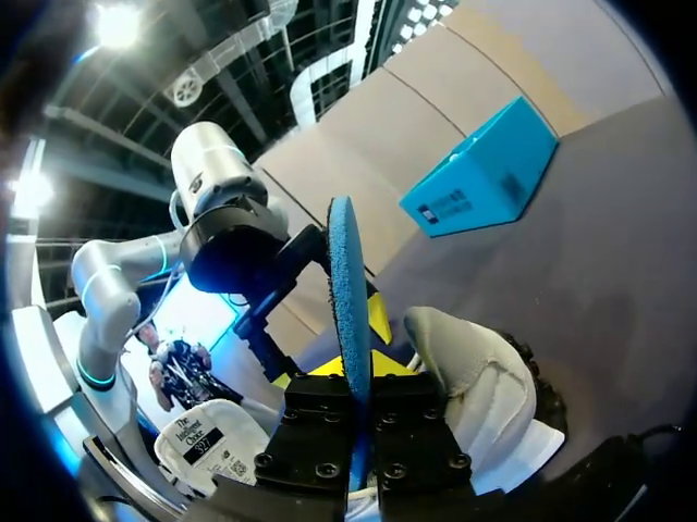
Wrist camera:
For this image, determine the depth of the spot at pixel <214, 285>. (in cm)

14.9 centimetres

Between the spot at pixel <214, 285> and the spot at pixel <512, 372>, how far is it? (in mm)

197 millimetres

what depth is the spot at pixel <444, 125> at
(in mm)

1567 millimetres

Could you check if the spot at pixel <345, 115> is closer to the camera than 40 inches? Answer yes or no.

No

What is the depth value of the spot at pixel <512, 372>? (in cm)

7.9 centimetres

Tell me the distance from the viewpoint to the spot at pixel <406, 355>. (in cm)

30.2 centimetres

